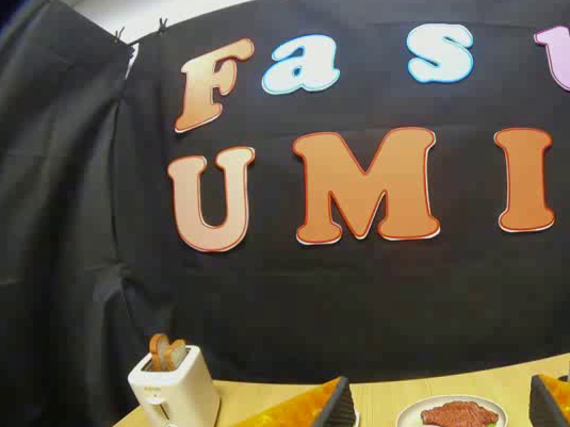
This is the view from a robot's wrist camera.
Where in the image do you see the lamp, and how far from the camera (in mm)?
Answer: not found
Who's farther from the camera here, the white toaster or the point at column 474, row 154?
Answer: the point at column 474, row 154
